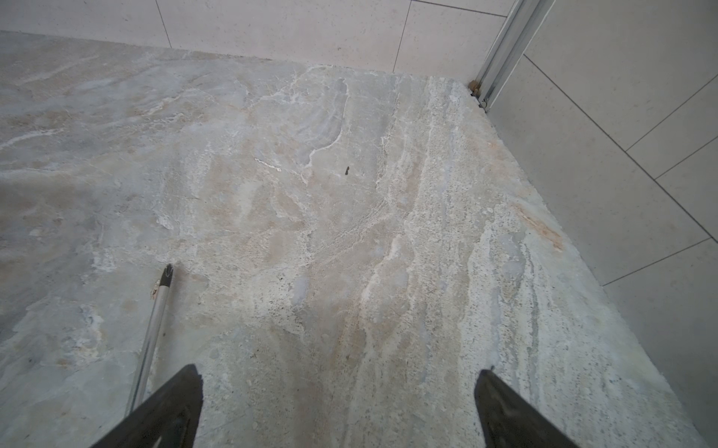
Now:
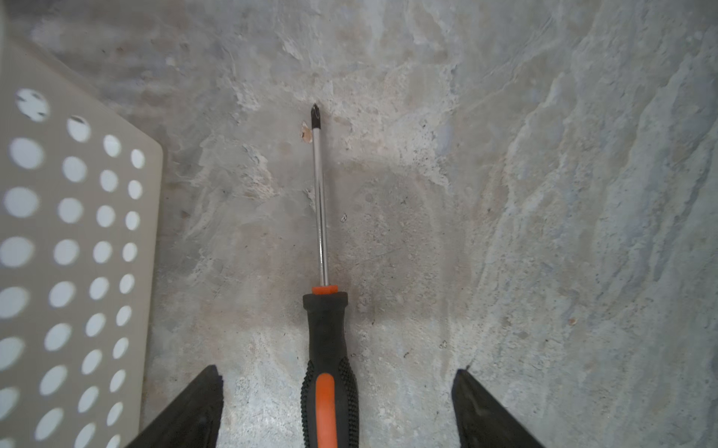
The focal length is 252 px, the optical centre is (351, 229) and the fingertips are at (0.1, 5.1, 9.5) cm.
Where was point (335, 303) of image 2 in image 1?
out of view
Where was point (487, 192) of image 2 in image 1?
[344, 337]
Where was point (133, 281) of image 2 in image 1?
out of view
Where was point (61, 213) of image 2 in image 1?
out of view
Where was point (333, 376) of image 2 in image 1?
out of view
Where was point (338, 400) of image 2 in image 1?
out of view
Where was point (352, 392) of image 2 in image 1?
out of view
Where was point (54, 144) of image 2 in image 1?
out of view
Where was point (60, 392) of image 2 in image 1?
out of view
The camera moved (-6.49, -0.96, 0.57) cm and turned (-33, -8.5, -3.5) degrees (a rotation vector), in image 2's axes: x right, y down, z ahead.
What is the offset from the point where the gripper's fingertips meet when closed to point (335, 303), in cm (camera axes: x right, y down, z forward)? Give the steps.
Same point in image 1: out of view, so can't triangulate
Estimated depth ≈ 13.2 cm
Right of the camera ≈ -0.8 cm
Down from the camera ≈ 3.6 cm
Offset = (right, down, depth) - fingertips = (-0.8, 3.6, 13.2) - (0.1, 5.1, 9.5) = (-0.9, -1.5, 3.7) cm
If I closed now, would that point be between the fingertips? no
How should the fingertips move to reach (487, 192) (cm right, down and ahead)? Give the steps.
Same point in image 1: (344, 337)
Lens distortion: small
Without the rotation = (344, 337) rotated by (33, 8.5, 3.5) degrees = (380, 186)
Shift in x = 380 - 487 = -107 px
Pixels from centre = 380 - 351 = 29 px
Depth = (focal length × move right - pixels from centre × move ahead) / shift = (252 × (-6.49) - 29 × 0.57) / (-107) = (-1635.48 - 16.53) / (-107) = -1652.01 / (-107) = 15.4 cm
Right of the camera = (x - centre x) × depth / focal length = (487 - 351) × 15.4 / 252 = 8.3 cm
Down from the camera = (y - centre y) × depth / focal length = (192 - 229) × 15.4 / 252 = -2.3 cm
Offset = (right, down, depth) - fingertips = (8.3, -2.3, 15.4) - (0.1, 5.1, 9.5) = (8.2, -7.4, 5.9) cm
If I closed now, would that point be between the fingertips? no
